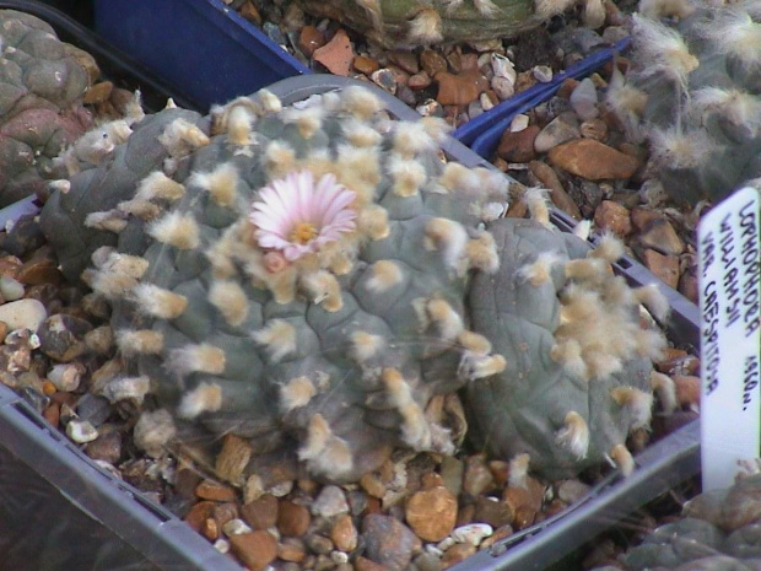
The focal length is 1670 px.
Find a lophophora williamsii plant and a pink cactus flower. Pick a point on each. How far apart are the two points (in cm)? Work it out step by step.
Lophophora williamsii plant: at (351, 294), depth ≈ 35.0 cm
Pink cactus flower: at (302, 214), depth ≈ 35.2 cm
Difference across the image ≈ 2.0 cm
Depth difference = 35.2 − 35.0 = 0.2 cm
Straight-line distance = √(difference across the image² + depth difference²) = √(2.0² + 0.2²) = 2.0 cm
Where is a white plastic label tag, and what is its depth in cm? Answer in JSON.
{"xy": [730, 335], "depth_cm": 35.7}
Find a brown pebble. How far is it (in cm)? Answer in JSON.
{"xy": [593, 160], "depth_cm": 46.7}
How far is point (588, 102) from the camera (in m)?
0.48
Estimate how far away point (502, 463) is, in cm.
37.6
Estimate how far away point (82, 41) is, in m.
0.53
